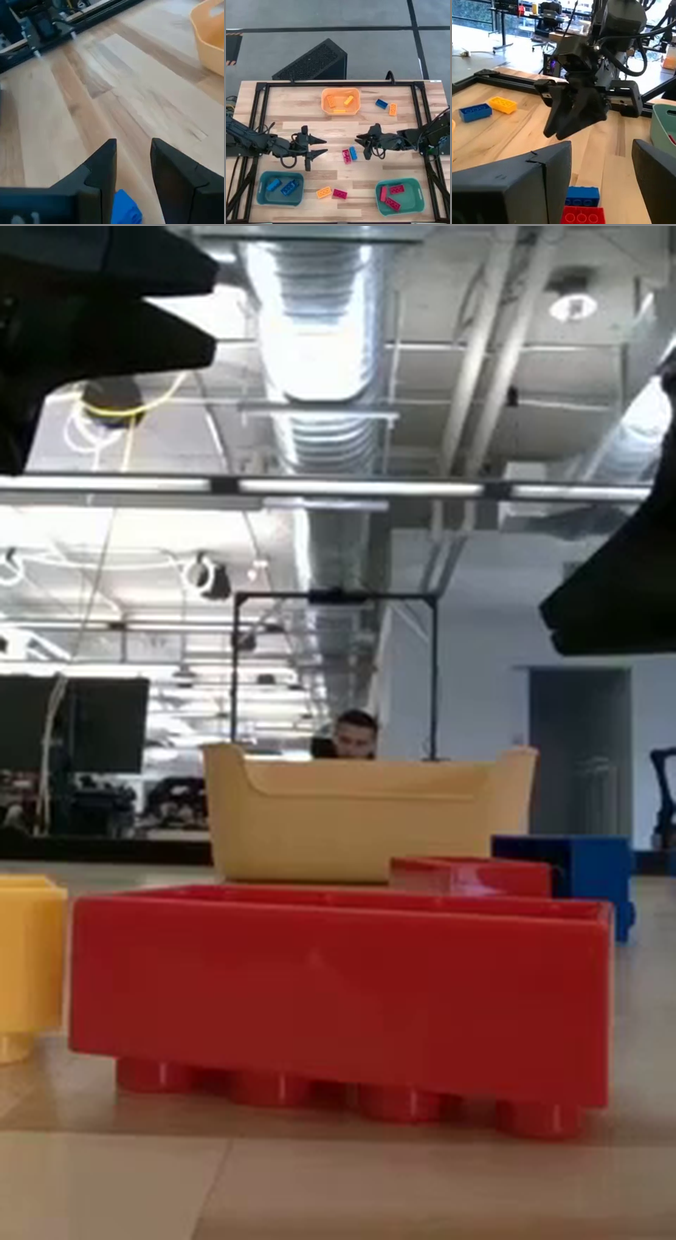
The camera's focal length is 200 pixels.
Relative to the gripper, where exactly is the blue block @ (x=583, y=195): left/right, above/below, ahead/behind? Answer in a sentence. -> Getting the fingertips onto the blue block @ (x=583, y=195) requires moving 0.5 in to the left, 6.2 in down and 5.5 in forward.
